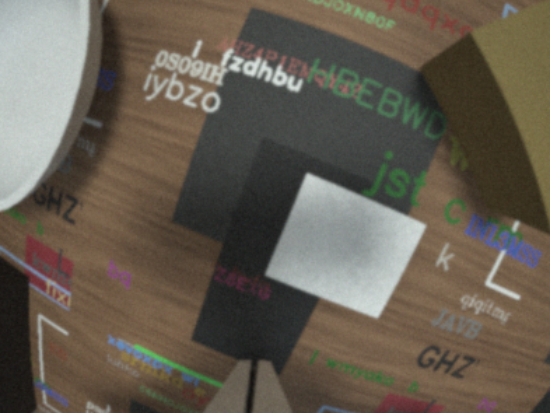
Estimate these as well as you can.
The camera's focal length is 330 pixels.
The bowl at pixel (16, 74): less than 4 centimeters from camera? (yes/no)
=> no
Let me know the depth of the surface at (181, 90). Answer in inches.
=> around 3.5 inches
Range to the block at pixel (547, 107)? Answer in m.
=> around 0.049 meters
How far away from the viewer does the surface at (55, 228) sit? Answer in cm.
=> around 10.3 centimeters
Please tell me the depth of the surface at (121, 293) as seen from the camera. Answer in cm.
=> around 10.4 centimeters
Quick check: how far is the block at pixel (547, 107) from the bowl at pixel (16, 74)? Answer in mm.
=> around 159 millimeters
